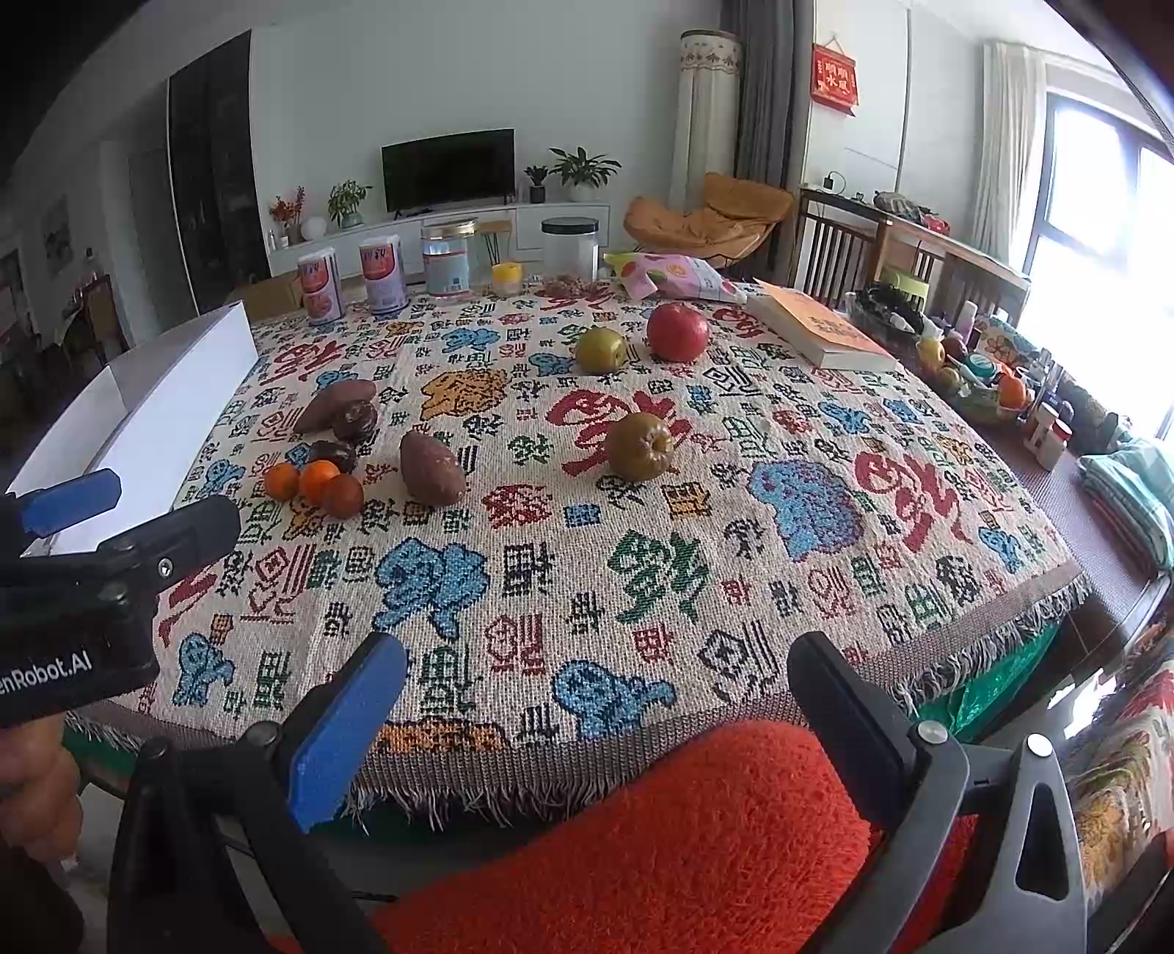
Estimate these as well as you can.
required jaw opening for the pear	49 mm.
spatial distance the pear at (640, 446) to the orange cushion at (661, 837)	237 mm.
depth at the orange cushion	132 mm.
